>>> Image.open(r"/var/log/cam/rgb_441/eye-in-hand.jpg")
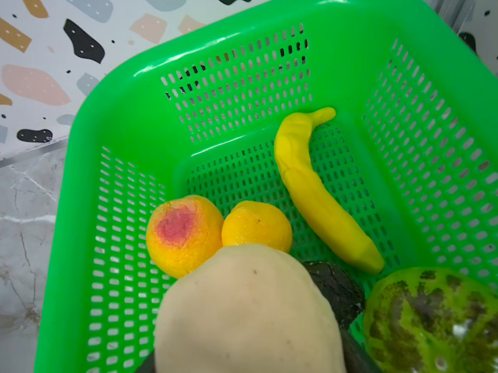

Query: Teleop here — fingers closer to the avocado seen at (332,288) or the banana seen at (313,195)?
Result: The avocado.
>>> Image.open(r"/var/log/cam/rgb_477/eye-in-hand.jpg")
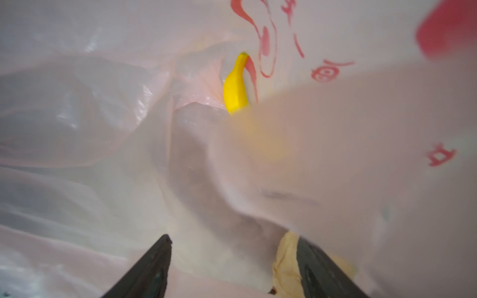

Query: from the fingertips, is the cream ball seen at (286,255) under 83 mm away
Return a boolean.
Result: False
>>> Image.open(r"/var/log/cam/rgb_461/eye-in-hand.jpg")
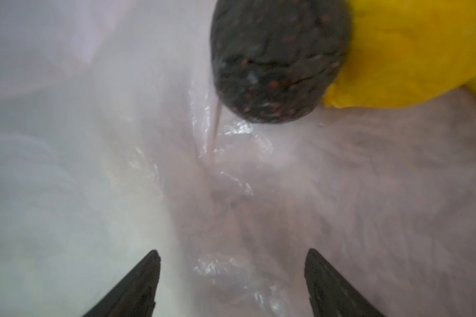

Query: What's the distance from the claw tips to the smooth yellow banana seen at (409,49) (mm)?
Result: About 110 mm.
